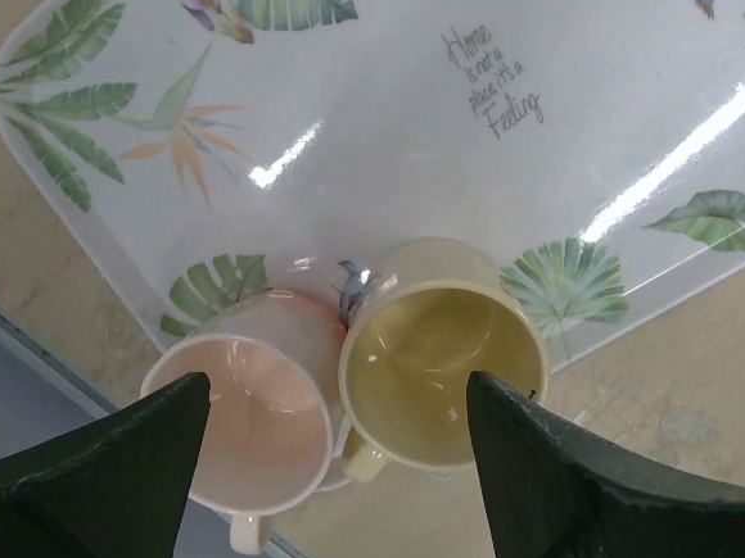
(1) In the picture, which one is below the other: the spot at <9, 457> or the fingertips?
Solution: The spot at <9, 457>
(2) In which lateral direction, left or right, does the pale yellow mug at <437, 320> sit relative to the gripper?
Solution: Right
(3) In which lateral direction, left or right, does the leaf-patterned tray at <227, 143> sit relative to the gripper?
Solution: Left
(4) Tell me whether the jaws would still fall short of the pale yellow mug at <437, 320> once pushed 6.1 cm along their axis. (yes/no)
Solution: Yes
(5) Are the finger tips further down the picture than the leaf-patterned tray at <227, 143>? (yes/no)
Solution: Yes
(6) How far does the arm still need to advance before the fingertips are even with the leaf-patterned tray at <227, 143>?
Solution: 166 mm
